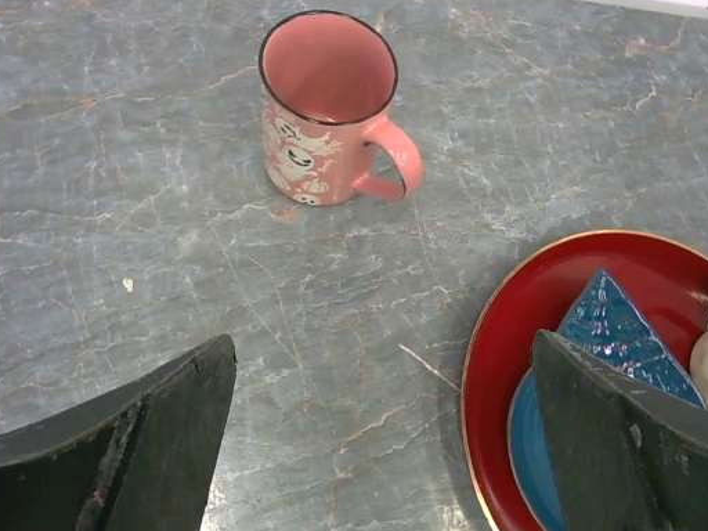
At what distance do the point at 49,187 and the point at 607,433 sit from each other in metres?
0.429

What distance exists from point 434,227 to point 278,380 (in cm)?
17.4

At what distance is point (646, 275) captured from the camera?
44.7 cm

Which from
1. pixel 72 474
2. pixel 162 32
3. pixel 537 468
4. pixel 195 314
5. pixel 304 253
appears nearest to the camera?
pixel 72 474

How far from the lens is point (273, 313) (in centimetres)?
40.3

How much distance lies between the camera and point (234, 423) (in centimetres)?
37.3

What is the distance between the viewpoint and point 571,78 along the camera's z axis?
51.8 centimetres

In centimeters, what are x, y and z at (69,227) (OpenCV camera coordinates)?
(-20.6, -2.7, 40.6)

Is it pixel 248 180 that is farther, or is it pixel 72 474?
pixel 248 180

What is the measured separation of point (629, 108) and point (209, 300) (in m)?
0.432

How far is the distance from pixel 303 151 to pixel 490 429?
0.233m

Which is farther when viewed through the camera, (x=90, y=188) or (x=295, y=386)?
(x=90, y=188)

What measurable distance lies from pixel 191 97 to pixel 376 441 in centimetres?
31.1

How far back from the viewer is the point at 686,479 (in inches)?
2.73

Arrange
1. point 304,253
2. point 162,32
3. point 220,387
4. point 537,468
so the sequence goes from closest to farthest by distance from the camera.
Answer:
point 220,387 < point 537,468 < point 304,253 < point 162,32

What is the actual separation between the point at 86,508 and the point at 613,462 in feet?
0.281

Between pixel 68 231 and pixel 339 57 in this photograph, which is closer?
pixel 339 57

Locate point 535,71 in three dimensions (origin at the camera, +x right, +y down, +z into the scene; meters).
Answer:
(0.176, -0.188, 0.515)

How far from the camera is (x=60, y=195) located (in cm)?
41.4

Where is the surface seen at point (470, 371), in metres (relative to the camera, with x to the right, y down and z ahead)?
(0.084, 0.076, 0.381)

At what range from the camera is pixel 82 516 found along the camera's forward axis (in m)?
0.078

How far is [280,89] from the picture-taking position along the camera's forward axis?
36.3 centimetres

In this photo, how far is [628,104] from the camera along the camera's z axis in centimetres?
51.7
